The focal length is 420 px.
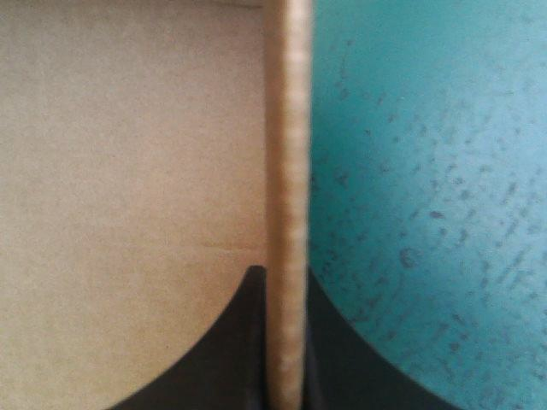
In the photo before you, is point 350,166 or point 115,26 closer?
point 115,26

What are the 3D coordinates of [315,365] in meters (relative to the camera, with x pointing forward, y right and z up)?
(0.072, 0.007, -0.031)

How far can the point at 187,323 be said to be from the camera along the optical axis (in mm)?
172

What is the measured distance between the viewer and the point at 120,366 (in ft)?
0.577

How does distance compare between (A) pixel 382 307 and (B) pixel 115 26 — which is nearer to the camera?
(B) pixel 115 26

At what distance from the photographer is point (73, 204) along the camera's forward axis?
0.168 m

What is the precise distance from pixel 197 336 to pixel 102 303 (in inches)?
1.60

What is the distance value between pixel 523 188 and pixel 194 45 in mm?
150

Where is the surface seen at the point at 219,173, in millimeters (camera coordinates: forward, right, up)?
(162, -21, 4)

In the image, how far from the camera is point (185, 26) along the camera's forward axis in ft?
0.503

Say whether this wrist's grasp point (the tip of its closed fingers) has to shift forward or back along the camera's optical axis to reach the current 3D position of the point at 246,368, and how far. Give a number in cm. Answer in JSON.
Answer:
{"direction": "back", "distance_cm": 5.2}

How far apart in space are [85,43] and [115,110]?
0.027m

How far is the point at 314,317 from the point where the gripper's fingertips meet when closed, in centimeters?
3.4

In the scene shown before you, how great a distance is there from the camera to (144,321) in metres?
0.172

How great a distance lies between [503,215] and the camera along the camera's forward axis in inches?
7.34

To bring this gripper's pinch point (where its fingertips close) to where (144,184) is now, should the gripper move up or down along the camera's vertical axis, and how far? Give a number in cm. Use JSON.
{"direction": "up", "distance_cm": 3.3}

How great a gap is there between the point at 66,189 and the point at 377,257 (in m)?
0.140

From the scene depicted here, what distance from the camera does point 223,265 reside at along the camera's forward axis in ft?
0.548

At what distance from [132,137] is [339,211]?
106 mm

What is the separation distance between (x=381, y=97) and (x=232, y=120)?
0.091m

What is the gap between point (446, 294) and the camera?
0.190 m

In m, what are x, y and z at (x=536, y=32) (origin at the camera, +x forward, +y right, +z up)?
(0.192, 0.119, 0.069)

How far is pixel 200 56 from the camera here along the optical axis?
0.155 metres

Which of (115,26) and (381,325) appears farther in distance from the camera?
(381,325)

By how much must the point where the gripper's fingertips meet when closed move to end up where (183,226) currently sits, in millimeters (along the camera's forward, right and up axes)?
(43, -36, 16)
